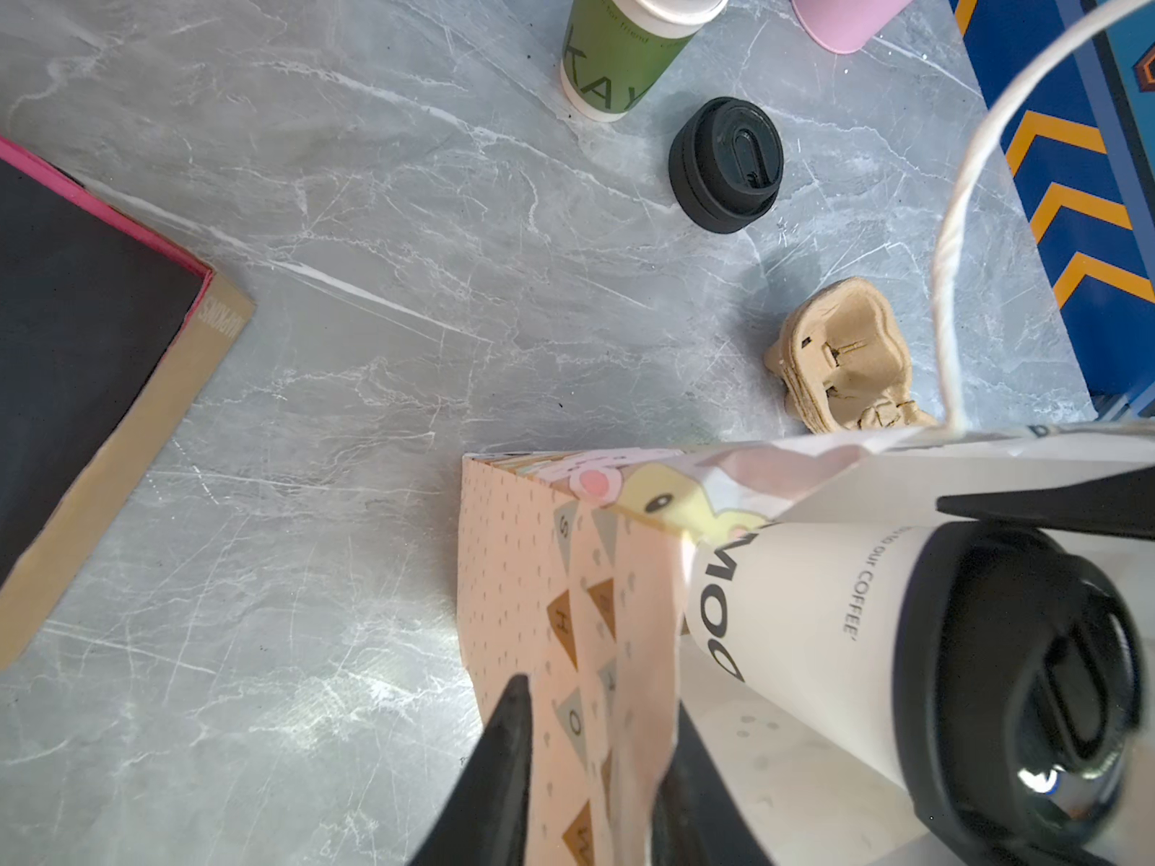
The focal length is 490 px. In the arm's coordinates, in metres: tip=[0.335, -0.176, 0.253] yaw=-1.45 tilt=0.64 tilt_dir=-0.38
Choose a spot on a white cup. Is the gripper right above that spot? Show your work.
White cup: pixel (814, 623)
Spot straight below the gripper: (592, 700)
Error right in the picture: about 0.088 m
Error up in the picture: about -0.004 m
Picture right, in the arm's axes = (cos(yaw), sin(yaw)) = (cos(-1.45), sin(-1.45)) = (0.121, -0.993)
Picture up, in the arm's axes = (-sin(yaw), cos(yaw)) = (0.993, 0.121)
Move = error right * picture right + error up * picture up = 0.088 * (0.121, -0.993) + (-0.004) * (0.993, 0.121) = (0.007, -0.088) m
Goal = tip + move = (0.335, -0.176) + (0.007, -0.088) = (0.342, -0.264) m
Length of the move = sqrt(0.007^2 + (-0.088)^2) = 0.088 m
Lined up (within 0.02 m)? 0.088 >= 0.02, so no
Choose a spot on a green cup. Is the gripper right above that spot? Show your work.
Green cup: pixel (618, 59)
Spot straight below the gripper: (592, 700)
Error right in the picture: about 0.079 m
Error up in the picture: about 0.283 m
Picture right, in the arm's axes = (cos(yaw), sin(yaw)) = (cos(-1.45), sin(-1.45)) = (0.121, -0.993)
Picture up, in the arm's axes = (-sin(yaw), cos(yaw)) = (0.993, 0.121)
Move = error right * picture right + error up * picture up = 0.079 * (0.121, -0.993) + 0.283 * (0.993, 0.121) = (0.291, -0.044) m
Goal = tip + move = (0.335, -0.176) + (0.291, -0.044) = (0.626, -0.220) m
Length of the move = sqrt(0.291^2 + (-0.044)^2) = 0.294 m
Lined up (within 0.02 m)? 0.294 >= 0.02, so no
